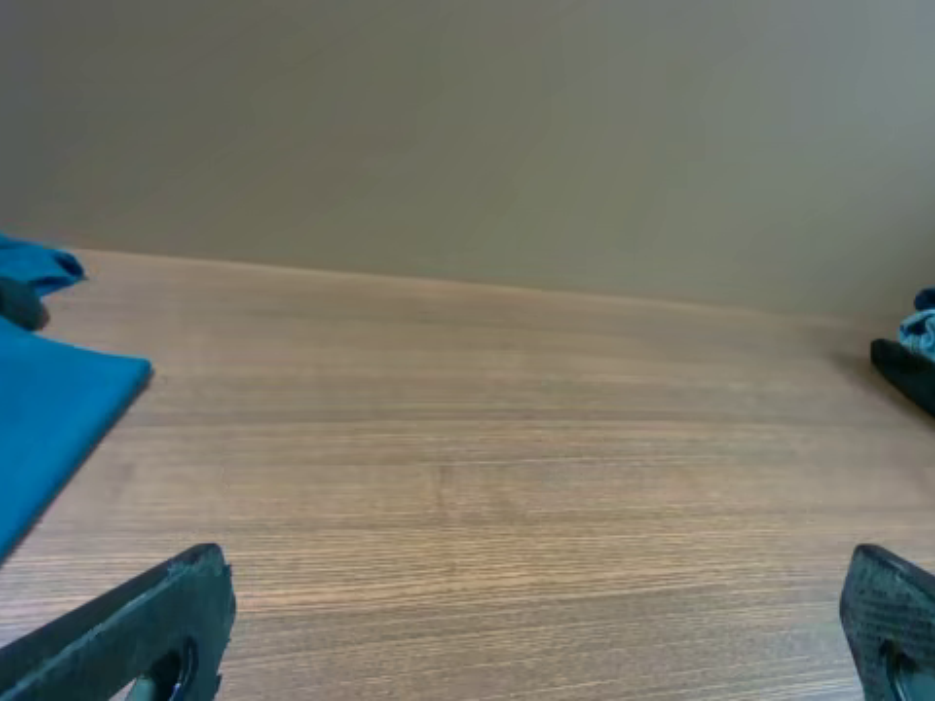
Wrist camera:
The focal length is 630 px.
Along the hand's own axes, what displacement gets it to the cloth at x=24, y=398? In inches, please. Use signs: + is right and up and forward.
[-11.4, -4.1, 9.1]
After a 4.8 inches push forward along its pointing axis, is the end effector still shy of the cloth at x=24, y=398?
Yes.
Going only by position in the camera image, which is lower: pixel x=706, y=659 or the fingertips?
Pixel x=706, y=659.
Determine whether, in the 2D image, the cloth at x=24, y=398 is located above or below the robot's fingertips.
Above.
